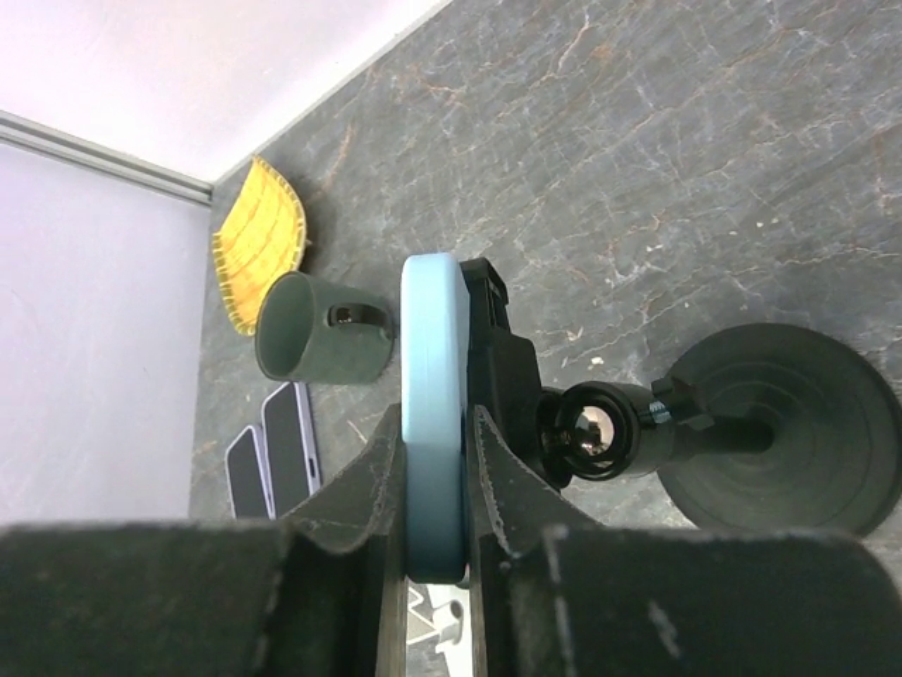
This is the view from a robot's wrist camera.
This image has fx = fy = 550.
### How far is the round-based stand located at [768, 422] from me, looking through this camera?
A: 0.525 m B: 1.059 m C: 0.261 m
C: 0.261 m

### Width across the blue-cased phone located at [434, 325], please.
0.013 m.

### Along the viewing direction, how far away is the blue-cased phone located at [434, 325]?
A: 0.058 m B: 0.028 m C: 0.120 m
C: 0.120 m

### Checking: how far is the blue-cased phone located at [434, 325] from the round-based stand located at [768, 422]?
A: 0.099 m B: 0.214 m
B: 0.214 m

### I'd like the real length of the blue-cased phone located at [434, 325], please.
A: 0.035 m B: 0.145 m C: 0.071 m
C: 0.071 m

